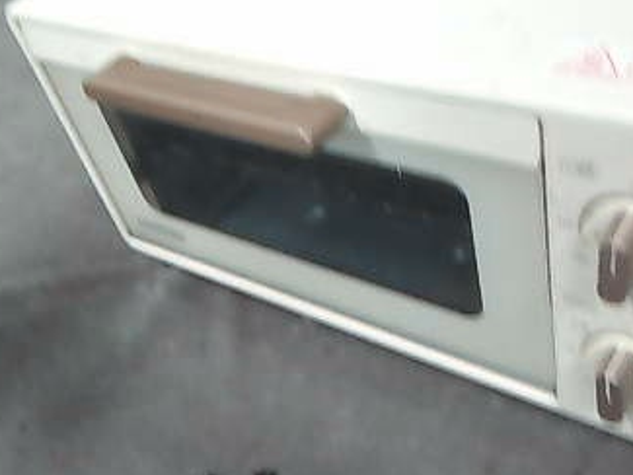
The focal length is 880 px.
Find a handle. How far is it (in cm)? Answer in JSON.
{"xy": [283, 121], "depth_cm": 35.3}
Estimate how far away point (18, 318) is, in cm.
60.4
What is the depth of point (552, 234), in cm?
33.4
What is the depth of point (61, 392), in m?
0.547
